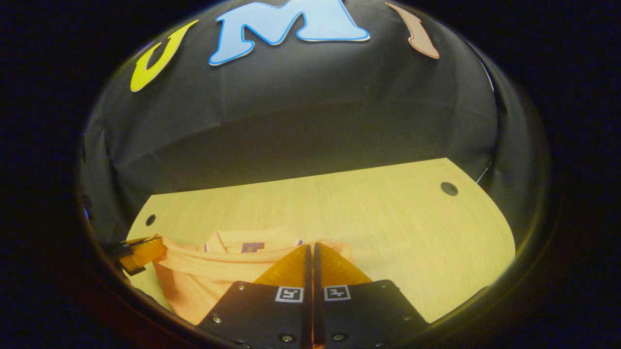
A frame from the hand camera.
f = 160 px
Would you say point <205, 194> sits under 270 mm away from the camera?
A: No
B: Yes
A
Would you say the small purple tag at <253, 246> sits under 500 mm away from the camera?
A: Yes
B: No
A
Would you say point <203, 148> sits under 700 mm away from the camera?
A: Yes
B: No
A
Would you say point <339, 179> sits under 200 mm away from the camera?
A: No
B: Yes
A
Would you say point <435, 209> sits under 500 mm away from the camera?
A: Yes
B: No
A
